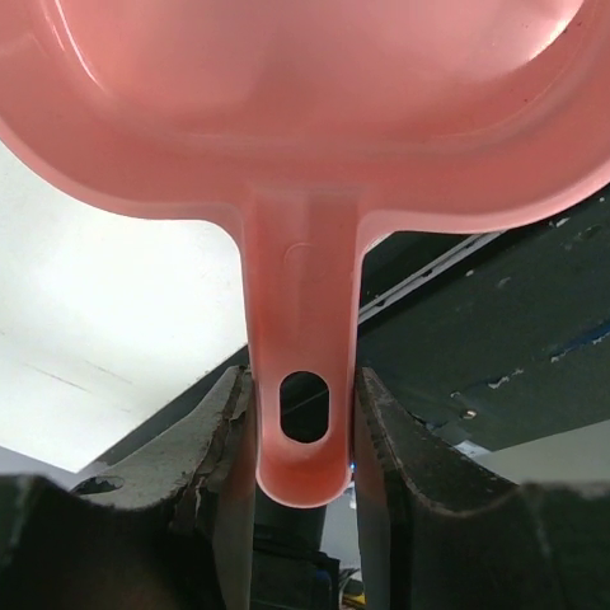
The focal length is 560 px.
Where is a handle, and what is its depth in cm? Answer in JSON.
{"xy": [300, 225], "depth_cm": 11.4}
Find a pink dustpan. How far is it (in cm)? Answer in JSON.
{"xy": [323, 123], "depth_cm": 12.7}
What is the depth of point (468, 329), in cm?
24.3
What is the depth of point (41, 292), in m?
0.276
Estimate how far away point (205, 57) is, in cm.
12.2
